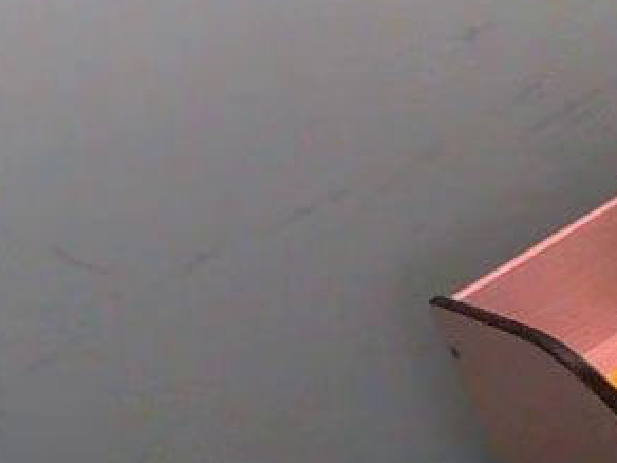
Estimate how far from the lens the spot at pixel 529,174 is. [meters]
0.415 meters
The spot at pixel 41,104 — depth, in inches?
13.8 inches
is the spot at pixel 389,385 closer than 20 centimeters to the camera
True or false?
False
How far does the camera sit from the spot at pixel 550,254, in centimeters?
38.1 centimeters
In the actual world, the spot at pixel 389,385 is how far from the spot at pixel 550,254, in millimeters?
109 millimeters
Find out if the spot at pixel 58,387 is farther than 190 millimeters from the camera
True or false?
True
